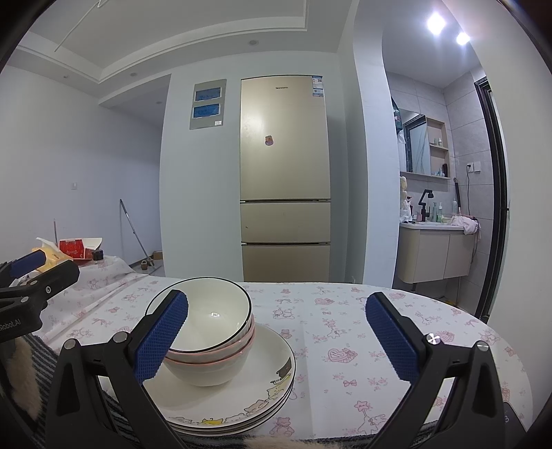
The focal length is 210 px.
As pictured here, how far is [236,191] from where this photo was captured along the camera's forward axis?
5.644ft

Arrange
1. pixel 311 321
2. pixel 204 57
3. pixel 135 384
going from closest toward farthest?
1. pixel 135 384
2. pixel 311 321
3. pixel 204 57

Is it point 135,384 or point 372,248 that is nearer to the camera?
point 135,384

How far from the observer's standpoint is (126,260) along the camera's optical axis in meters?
2.598

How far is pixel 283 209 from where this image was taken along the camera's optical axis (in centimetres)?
119.5

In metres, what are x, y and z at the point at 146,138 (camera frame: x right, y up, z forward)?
(-2.166, 1.553, 2.871)

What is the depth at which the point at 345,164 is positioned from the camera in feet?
5.377

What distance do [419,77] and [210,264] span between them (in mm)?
2833

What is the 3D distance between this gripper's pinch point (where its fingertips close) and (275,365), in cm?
17.0

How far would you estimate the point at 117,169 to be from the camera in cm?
234.9

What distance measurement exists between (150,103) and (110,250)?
6.947ft

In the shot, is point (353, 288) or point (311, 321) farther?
point (353, 288)

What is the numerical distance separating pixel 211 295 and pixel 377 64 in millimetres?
1750

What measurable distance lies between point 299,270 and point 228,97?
62.34 inches

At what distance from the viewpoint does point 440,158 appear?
4.877ft

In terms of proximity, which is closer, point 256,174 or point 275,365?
point 275,365

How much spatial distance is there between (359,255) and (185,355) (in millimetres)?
1412

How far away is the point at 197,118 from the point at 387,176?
164.1 cm

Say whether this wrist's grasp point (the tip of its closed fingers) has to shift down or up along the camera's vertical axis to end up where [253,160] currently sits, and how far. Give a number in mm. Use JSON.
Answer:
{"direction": "up", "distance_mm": 438}

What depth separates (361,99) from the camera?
3.736 ft

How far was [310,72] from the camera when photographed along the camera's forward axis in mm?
1527

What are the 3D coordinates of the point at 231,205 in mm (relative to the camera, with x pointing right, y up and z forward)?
(-363, 210, 1740)

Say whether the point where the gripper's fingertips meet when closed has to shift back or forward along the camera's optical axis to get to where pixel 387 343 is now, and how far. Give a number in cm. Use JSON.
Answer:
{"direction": "back", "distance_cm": 5.4}

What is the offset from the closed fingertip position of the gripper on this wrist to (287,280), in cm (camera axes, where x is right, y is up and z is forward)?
(7.3, -26.0, 111.4)

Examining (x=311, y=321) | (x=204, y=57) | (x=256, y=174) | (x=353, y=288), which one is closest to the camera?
(x=311, y=321)

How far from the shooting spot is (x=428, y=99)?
1.440 meters

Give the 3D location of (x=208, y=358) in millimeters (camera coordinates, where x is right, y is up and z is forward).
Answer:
(-58, -112, 155)
